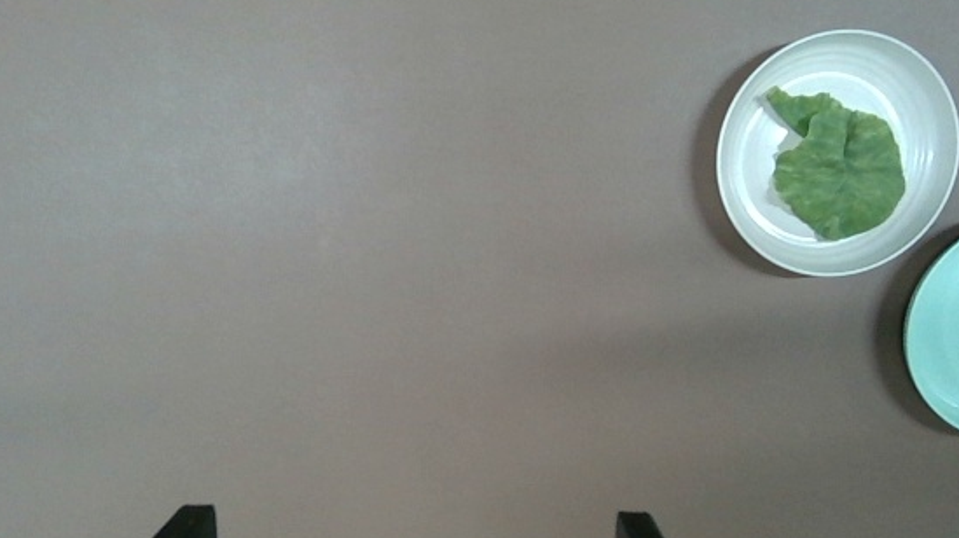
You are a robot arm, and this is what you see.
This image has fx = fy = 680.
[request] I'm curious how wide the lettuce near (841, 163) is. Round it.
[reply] around 10 cm
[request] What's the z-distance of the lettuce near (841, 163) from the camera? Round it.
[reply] around 55 cm
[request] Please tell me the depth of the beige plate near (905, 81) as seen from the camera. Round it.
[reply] around 55 cm
